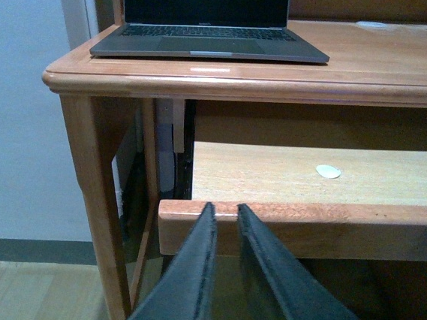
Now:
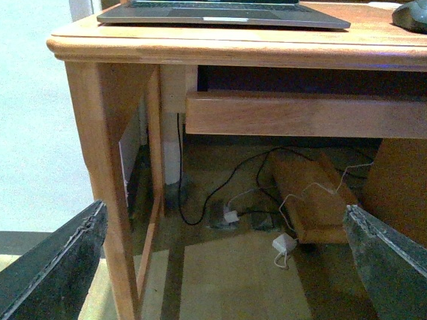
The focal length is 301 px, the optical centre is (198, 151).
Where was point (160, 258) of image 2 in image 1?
[154, 266]
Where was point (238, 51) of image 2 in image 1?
[221, 88]
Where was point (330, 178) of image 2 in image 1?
hidden
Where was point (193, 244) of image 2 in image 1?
hidden
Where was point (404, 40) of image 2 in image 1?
[378, 77]
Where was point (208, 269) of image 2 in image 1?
hidden
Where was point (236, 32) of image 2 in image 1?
[221, 67]
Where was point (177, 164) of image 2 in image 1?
[172, 172]
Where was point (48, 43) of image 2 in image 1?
[43, 78]
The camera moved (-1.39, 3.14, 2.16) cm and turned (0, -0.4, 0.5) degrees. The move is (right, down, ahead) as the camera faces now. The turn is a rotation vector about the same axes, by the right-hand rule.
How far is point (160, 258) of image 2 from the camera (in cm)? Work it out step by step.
Same point in image 1: (154, 266)
Lens distortion: small
Corrected for the turn = (154, 266) rotated by (0, 0.4, -0.5) degrees = (157, 266)
Shift in y = 266 - 258 = 8 px, too small to triangulate
Estimated depth: about 98.1 cm
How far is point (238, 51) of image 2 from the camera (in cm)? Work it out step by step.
Same point in image 1: (221, 88)
Lens distortion: small
Corrected for the turn = (221, 88) rotated by (0, 0.4, -0.5) degrees = (223, 88)
Shift in y = 88 - 51 = 37 px
Pixels from centre = 88 - 151 = -63 px
Depth = (focal length * move down - pixels from centre * move ahead) / shift = (301 * 3.14 - (-63) * 2.16) / 37 = (945.14 - (-136.08)) / 37 = 1081.22 / 37 = 29.2 cm
